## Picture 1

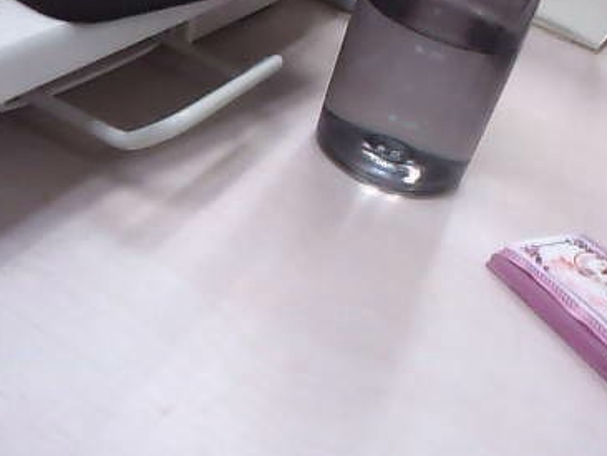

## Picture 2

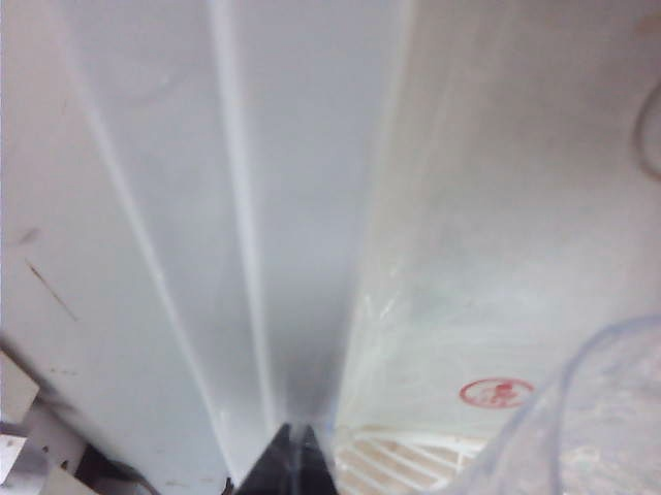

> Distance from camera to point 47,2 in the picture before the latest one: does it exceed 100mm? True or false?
True.
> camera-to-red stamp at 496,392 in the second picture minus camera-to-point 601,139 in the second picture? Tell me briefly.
Approximately 83mm.
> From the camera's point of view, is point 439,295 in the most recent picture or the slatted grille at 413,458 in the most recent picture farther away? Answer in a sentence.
The slatted grille at 413,458 in the most recent picture sits farther back.
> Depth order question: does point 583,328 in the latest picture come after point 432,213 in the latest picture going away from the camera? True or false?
True.
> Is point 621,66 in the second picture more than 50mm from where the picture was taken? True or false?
True.
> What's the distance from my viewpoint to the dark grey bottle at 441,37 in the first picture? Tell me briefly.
Looks like 289mm.
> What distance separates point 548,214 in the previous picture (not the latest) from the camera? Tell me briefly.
About 342mm.
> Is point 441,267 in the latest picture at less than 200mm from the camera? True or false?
True.
